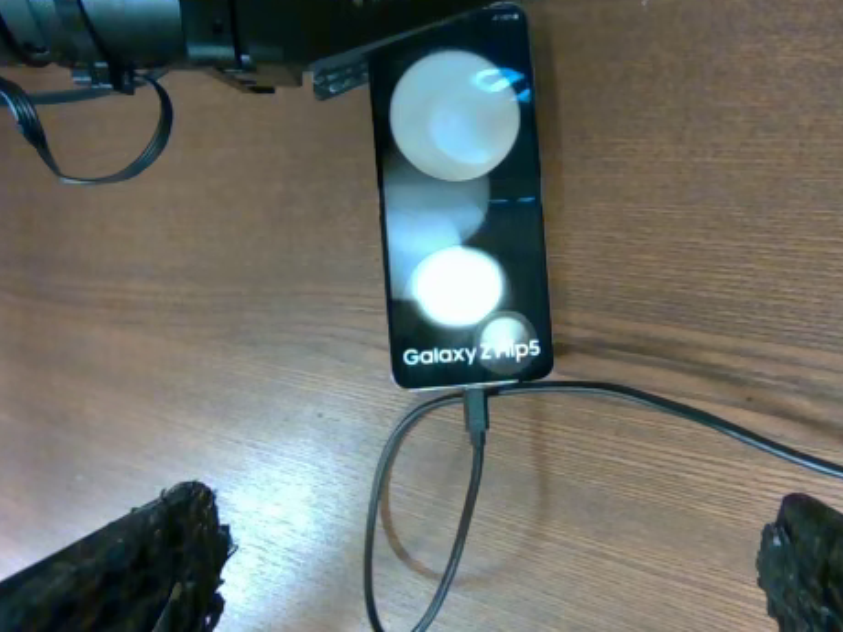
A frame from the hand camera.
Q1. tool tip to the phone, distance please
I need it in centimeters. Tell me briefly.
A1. The fingertips are 19.1 cm from the phone.

